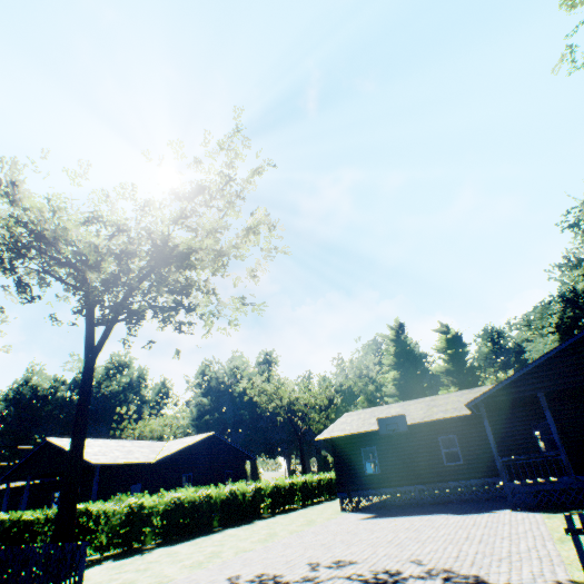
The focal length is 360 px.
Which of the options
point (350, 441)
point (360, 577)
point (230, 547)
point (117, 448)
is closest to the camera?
point (360, 577)

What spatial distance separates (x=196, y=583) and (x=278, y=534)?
300 inches

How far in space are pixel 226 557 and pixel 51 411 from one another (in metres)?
84.8

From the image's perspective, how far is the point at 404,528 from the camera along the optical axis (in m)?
13.3

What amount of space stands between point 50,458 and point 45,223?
17.1 m

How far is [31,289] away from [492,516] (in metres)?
24.3

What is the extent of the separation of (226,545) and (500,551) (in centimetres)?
1116

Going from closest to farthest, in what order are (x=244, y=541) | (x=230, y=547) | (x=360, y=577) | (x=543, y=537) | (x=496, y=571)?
(x=496, y=571) < (x=360, y=577) < (x=543, y=537) < (x=230, y=547) < (x=244, y=541)

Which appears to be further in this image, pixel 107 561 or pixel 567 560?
pixel 107 561

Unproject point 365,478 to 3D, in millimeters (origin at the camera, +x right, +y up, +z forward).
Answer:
(4734, -11984, 21873)

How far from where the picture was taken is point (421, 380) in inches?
2166

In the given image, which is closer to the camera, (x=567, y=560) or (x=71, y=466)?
(x=567, y=560)

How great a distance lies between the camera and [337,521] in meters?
17.8

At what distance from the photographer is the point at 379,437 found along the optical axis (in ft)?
73.4

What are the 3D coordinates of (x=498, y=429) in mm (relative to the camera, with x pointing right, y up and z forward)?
(11800, -7875, 19216)

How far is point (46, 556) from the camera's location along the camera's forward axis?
35.6 feet

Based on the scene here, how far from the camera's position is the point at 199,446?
29.9m

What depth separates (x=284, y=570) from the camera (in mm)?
9569

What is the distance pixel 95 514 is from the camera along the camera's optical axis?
638 inches

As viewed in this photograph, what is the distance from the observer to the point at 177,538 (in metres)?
19.1

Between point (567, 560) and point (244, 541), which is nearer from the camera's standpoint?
point (567, 560)

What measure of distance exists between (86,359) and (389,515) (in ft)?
55.2

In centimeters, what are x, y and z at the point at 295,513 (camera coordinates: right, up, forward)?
(29, -1582, 2451)
